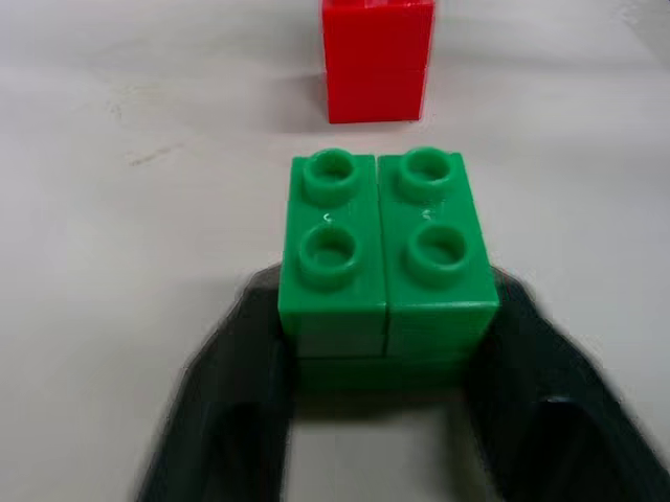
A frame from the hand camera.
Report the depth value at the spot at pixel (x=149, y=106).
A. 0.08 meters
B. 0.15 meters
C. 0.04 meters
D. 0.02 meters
B
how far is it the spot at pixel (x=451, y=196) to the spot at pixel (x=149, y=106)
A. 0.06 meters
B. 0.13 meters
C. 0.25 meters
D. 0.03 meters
B
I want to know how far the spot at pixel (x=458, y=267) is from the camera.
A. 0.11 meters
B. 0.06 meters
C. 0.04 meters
B
